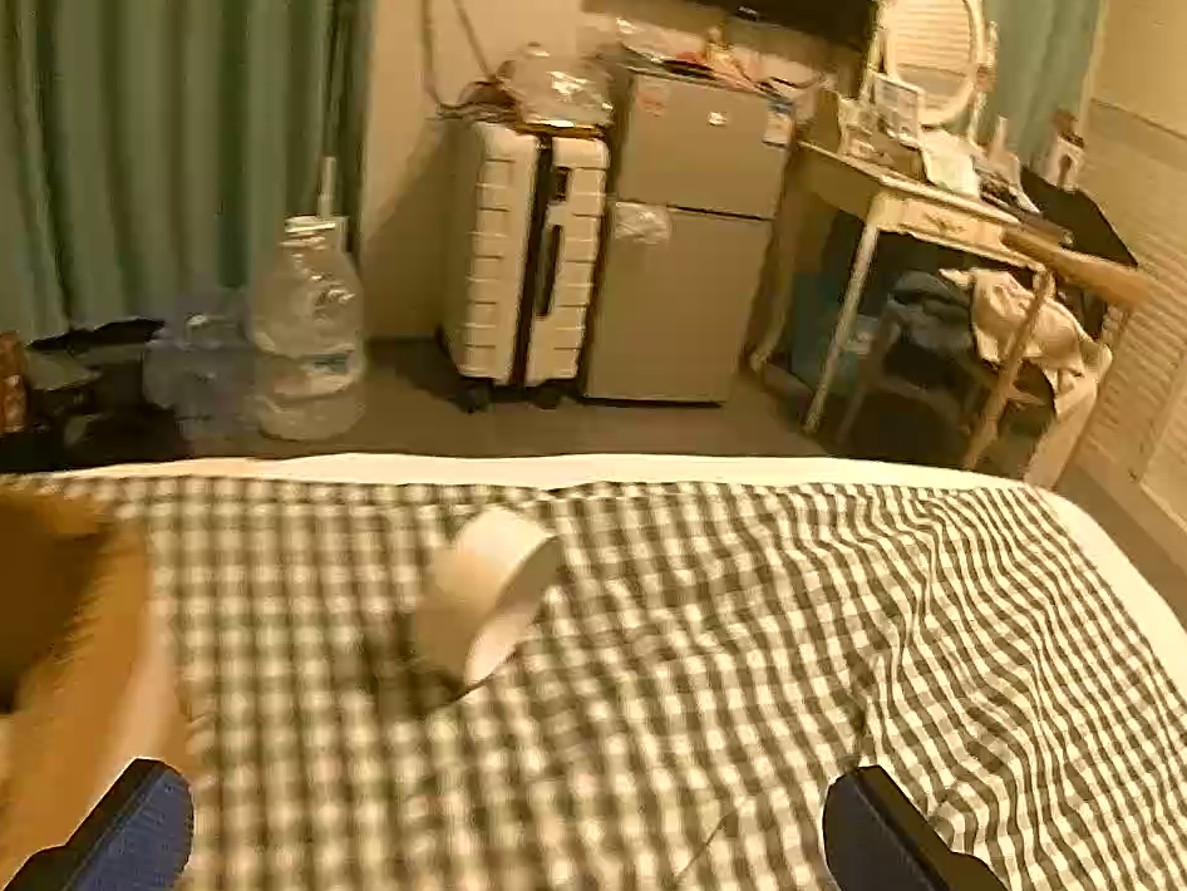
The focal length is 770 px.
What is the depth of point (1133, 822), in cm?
31.6
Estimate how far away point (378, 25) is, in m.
1.49
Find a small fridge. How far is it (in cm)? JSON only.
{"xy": [694, 244], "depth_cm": 156.4}
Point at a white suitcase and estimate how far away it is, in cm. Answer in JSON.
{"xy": [525, 281], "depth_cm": 156.5}
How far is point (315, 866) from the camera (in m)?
0.28
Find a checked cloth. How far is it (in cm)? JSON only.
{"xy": [663, 821], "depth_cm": 31.7}
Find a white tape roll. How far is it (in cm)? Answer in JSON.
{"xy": [487, 591], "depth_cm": 32.6}
